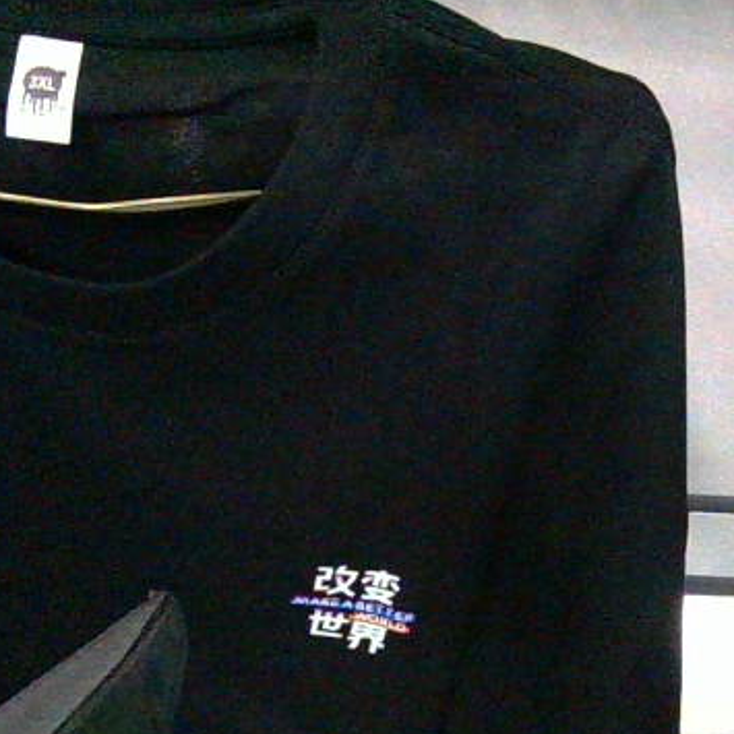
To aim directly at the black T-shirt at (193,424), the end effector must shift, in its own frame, down.
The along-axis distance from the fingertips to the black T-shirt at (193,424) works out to 6.7 in.
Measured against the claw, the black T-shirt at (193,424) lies left.
